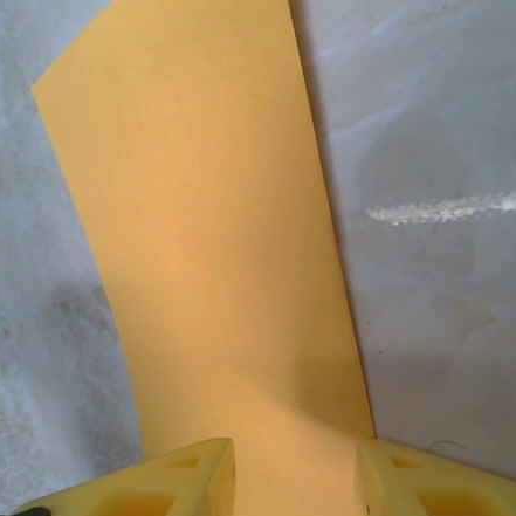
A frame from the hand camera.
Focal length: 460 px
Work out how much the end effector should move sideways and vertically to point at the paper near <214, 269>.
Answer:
Left: 2.0 cm, up: 2.8 cm.
